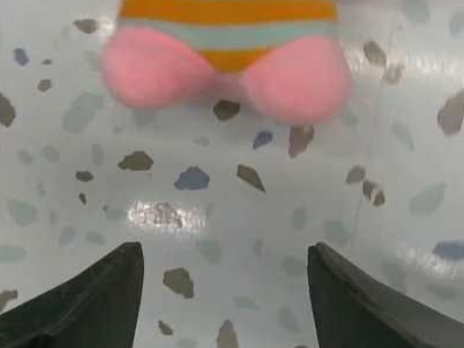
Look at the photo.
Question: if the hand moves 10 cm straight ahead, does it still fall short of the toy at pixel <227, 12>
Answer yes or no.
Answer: no

